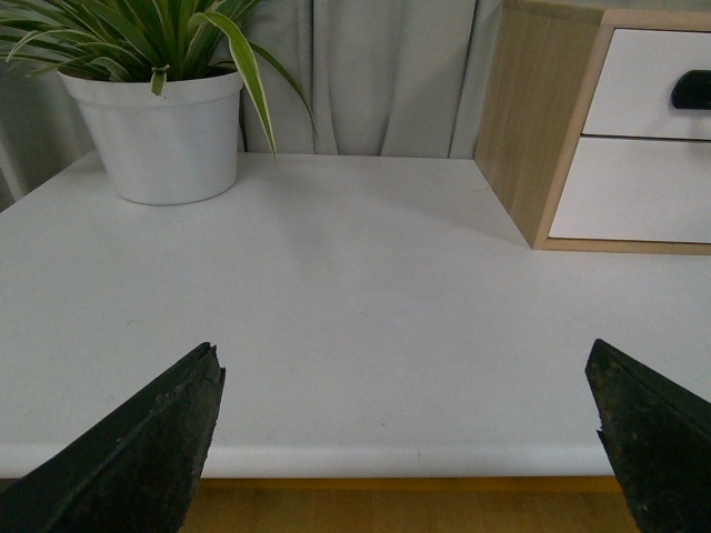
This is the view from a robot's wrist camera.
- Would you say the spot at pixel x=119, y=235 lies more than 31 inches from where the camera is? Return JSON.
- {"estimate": false}
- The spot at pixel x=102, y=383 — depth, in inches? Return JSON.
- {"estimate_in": 11.0}
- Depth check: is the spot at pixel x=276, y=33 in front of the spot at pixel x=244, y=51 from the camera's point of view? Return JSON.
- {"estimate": false}
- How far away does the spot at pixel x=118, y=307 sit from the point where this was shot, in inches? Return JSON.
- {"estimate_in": 13.6}
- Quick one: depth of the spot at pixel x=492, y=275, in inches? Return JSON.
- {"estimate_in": 15.7}
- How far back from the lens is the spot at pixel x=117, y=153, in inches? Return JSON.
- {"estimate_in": 17.9}
